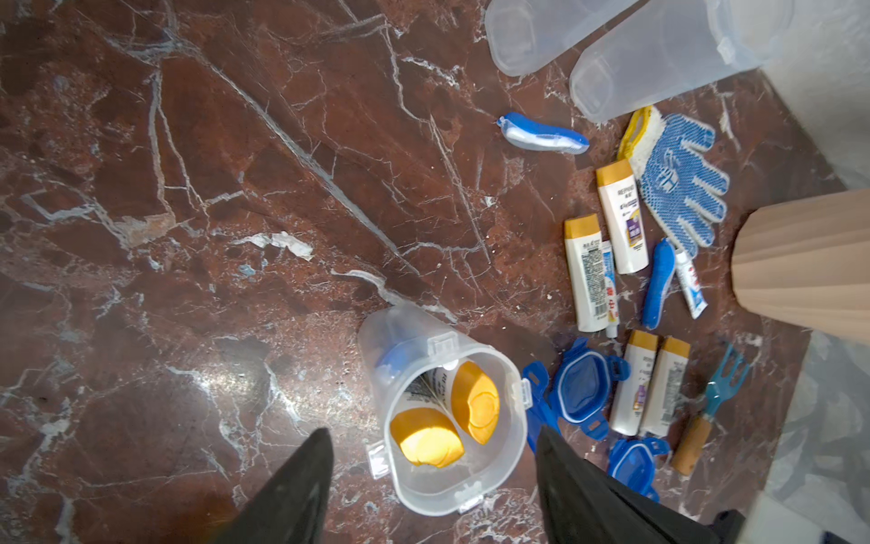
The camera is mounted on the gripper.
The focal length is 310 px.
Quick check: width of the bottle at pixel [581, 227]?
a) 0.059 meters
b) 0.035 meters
b)
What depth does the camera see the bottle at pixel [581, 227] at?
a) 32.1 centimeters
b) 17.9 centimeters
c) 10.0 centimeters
a)
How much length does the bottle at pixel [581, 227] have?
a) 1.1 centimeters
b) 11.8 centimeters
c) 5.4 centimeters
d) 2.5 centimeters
b)
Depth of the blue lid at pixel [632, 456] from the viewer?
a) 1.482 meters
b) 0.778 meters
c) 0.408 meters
c)
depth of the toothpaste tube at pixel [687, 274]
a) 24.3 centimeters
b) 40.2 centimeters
b)
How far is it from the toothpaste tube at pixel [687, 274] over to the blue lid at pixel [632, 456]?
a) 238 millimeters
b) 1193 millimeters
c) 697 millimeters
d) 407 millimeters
a)
